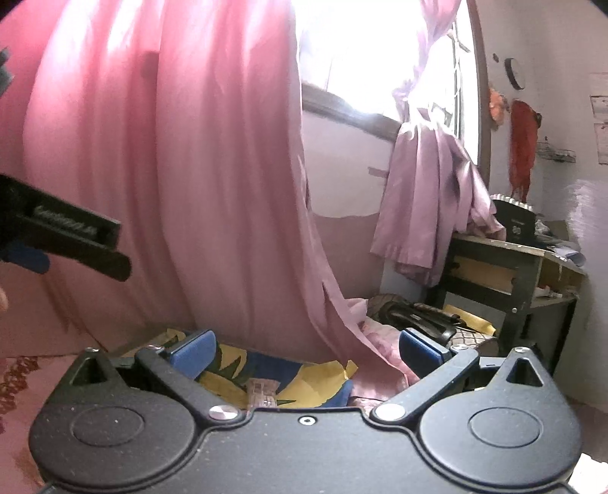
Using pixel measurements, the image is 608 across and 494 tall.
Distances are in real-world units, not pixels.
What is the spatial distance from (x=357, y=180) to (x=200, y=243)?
451mm

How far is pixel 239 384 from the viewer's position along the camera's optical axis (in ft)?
1.34

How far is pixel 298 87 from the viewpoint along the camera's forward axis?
0.43m

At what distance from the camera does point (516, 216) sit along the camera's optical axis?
2.358ft

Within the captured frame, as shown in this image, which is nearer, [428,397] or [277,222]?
[428,397]

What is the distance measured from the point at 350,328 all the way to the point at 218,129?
1.341 feet

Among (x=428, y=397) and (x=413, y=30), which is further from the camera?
(x=413, y=30)

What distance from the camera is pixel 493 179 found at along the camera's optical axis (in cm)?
102.1

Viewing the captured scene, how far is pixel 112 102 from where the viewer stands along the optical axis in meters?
0.40

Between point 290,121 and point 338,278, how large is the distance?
44.0 centimetres

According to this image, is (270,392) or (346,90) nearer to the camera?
(270,392)

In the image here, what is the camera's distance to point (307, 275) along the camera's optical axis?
0.47m

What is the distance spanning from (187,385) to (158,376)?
0.01 metres

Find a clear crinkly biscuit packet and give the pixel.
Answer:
(261, 392)

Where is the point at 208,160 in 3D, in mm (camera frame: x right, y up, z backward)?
(-159, 146, -441)

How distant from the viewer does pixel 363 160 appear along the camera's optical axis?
733mm

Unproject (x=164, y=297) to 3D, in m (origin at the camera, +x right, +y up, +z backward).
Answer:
(-0.270, -0.094, -0.498)

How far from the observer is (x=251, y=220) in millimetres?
505
